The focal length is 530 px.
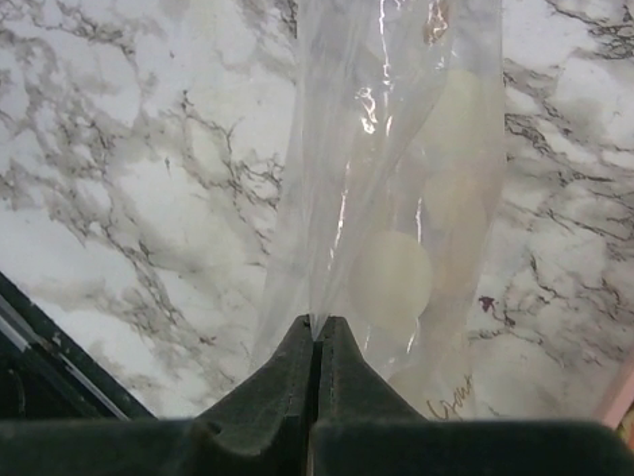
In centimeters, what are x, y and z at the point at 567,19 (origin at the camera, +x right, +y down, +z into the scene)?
(14.5, -12.6, 30.0)

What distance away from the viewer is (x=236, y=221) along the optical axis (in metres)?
0.382

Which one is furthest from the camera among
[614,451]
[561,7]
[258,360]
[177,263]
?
[177,263]

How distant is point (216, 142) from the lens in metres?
0.394

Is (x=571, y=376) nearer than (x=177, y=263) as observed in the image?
Yes

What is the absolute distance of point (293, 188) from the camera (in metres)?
0.362

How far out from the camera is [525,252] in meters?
0.301

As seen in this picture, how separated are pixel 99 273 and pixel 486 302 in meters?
0.302

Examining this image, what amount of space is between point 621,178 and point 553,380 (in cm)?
11.9

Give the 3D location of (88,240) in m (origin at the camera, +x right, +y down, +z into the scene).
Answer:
(-0.185, 0.003, 0.439)

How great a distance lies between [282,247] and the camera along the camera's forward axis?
0.363 metres

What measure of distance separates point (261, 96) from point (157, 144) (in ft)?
0.311

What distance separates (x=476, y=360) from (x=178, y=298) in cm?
22.0

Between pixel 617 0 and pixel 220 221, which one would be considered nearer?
pixel 617 0

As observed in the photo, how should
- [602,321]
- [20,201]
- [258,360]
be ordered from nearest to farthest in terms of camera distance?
[602,321], [258,360], [20,201]

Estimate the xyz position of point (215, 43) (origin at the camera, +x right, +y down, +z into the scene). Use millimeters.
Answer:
(-75, -143, 399)

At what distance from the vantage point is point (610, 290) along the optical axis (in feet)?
0.923

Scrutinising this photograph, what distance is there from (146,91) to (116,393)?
23.8 cm

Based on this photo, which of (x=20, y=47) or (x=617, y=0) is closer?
(x=617, y=0)

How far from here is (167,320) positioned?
40.2cm

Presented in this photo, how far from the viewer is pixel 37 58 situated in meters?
0.476

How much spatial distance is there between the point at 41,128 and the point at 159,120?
0.128 metres

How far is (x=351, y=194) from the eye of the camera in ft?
0.433
